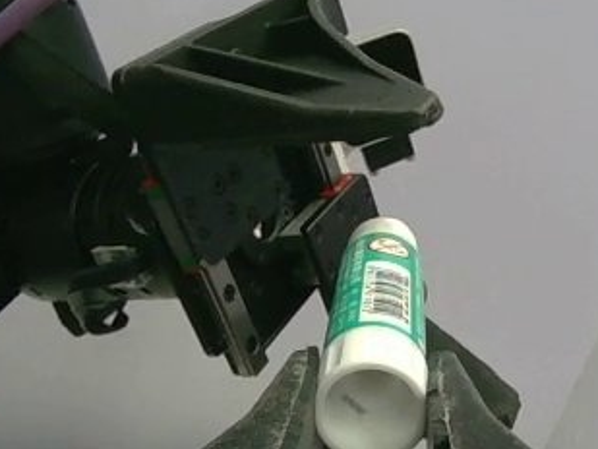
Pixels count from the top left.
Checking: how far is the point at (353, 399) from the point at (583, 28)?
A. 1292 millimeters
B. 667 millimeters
B. 667 millimeters
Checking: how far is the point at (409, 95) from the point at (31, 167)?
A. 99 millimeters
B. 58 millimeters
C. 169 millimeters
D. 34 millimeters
C. 169 millimeters
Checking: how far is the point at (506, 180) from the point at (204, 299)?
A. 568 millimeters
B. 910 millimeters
A. 568 millimeters
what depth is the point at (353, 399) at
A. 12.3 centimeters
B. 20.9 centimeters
A. 12.3 centimeters
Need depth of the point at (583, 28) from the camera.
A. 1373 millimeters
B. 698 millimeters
B. 698 millimeters
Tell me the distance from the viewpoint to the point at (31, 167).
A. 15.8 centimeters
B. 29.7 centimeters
B. 29.7 centimeters
